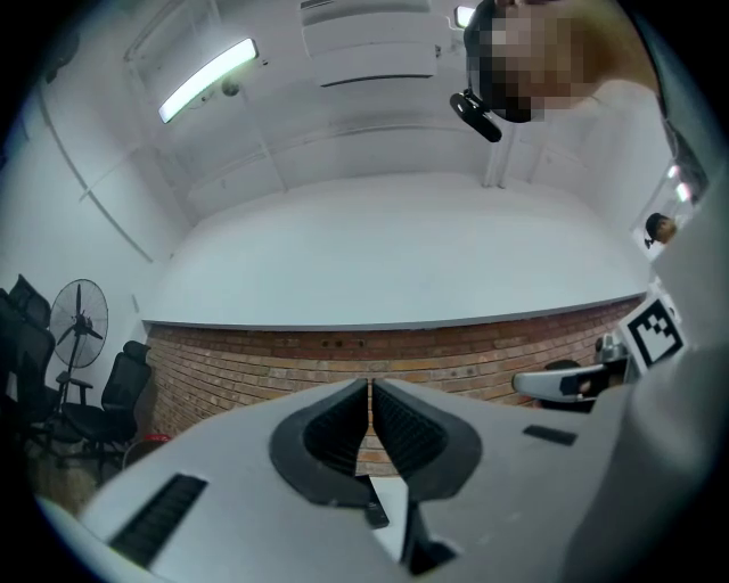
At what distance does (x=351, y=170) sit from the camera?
1581 millimetres

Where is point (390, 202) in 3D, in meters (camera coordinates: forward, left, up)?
(1.272, -0.193, 0.725)

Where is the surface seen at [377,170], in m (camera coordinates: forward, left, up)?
(1.575, -0.122, 1.286)

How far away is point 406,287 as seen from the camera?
838mm

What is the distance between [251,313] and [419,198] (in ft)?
4.806

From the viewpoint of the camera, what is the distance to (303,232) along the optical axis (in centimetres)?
120.6

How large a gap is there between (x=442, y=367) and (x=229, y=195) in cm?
287.1

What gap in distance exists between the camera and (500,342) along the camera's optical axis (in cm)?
74.4

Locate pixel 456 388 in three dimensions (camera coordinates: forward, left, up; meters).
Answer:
(0.676, -0.415, -0.445)

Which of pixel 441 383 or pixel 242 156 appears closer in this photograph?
pixel 441 383

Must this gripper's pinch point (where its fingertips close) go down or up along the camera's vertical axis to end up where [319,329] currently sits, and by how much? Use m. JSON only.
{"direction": "down", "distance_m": 0.134}

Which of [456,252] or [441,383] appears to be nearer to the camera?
[441,383]

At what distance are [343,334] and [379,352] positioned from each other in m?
0.218

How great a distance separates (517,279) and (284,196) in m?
2.189

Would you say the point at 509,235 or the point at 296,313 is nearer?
the point at 296,313

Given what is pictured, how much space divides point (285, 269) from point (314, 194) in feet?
3.230

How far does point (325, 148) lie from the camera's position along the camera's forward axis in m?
1.397

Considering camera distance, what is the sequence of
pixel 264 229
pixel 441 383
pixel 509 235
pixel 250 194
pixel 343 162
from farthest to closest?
pixel 250 194, pixel 343 162, pixel 264 229, pixel 509 235, pixel 441 383

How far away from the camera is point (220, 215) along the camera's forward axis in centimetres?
180.2

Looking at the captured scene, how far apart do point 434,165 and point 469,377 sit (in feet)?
6.249

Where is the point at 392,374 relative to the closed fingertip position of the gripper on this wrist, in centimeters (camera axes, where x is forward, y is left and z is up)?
(65.1, -11.7, -33.3)

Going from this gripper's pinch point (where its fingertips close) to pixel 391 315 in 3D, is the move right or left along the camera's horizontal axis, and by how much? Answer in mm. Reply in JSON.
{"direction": "right", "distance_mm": 107}

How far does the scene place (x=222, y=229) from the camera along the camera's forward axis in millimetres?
1544

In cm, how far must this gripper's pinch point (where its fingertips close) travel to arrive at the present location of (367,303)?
71.1

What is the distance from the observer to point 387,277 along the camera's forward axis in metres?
0.887

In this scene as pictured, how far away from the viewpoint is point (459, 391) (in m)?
0.668

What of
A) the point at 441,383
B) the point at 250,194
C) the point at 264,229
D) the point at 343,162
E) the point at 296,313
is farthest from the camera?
the point at 250,194
